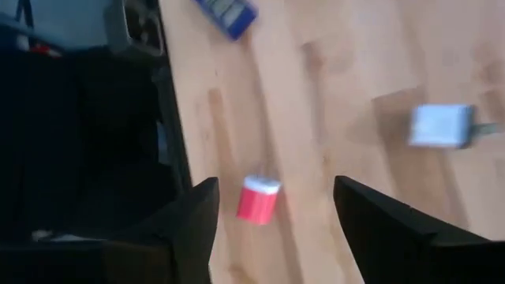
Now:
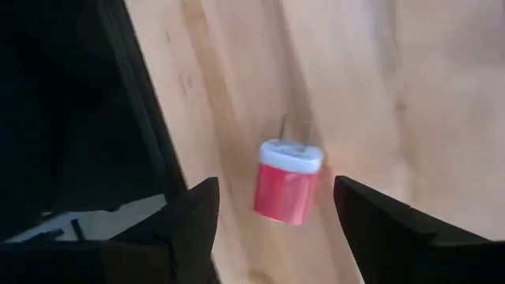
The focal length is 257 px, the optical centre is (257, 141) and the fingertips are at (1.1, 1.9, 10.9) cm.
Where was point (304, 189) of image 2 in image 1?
[269, 203]
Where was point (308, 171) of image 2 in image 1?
[272, 193]
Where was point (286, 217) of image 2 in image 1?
[257, 220]
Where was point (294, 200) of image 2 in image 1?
[262, 209]
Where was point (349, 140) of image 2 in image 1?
[296, 178]
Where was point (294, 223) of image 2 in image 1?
[262, 224]
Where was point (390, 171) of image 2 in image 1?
[319, 200]
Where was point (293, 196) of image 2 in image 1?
[262, 207]
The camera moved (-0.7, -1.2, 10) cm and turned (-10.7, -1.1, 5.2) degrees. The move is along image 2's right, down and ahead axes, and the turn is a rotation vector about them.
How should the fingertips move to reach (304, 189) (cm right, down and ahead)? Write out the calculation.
Match in image 1: (269, 203)
Lens distortion: small
Without the rotation = (269, 203) rotated by (10.7, 1.1, -5.2) degrees = (277, 152)
Shift in y = 152 − 189 = -37 px
Pixels from centre = 152 − 141 = 11 px
Depth = (focal length × move down − pixels from centre × move ahead) ÷ shift = (257 × (-1.2) − 11 × 10) ÷ (-37) = (-308.4 − 110) ÷ (-37) = -418.4 ÷ (-37) = 11.3 cm
Right of the camera = (x − centre x) × depth ÷ focal length = (304 − 257) × 11.3 ÷ 257 = 2.1 cm
Down from the camera = (y − centre y) × depth ÷ focal length = (189 − 141) × 11.3 ÷ 257 = 2.1 cm
From the fingertips = (right, down, depth) − fingertips = (2.1, 2.1, 11.3) − (1.1, 1.9, 10.9) = (1.0, 0.2, 0.4) cm
Between the fingers? yes
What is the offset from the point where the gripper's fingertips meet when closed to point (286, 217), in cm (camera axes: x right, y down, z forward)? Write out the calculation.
Match in image 1: (257, 220)
Lens distortion: small
Without the rotation = (257, 220) rotated by (10.7, 1.1, -5.2) degrees = (267, 169)
Shift in y = 169 − 217 = -48 px
Pixels from centre = 169 − 141 = 28 px
Depth = (focal length × move down − pixels from centre × move ahead) ÷ shift = (257 × (-1.2) − 28 × 10) ÷ (-48) = (-308.4 − 280) ÷ (-48) = -588.4 ÷ (-48) = 12.3 cm
Right of the camera = (x − centre x) × depth ÷ focal length = (286 − 257) × 12.3 ÷ 257 = 1.4 cm
Down from the camera = (y − centre y) × depth ÷ focal length = (217 − 141) × 12.3 ÷ 257 = 3.6 cm
From the fingertips = (right, down, depth) − fingertips = (1.4, 3.6, 12.3) − (1.1, 1.9, 10.9) = (0.3, 1.7, 1.4) cm
Between the fingers? no
